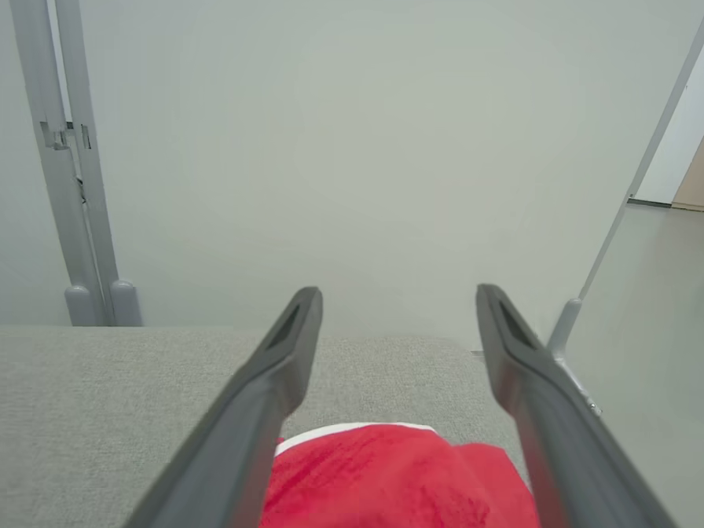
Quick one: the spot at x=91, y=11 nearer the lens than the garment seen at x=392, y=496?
no
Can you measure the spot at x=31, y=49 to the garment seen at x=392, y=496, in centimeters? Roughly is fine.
approximately 67 cm
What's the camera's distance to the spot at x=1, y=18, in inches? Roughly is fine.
approximately 19 in
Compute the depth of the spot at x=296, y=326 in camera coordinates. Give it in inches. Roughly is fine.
approximately 4 in
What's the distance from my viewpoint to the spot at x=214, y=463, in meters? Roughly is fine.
approximately 0.06 m
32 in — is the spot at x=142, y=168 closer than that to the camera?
yes
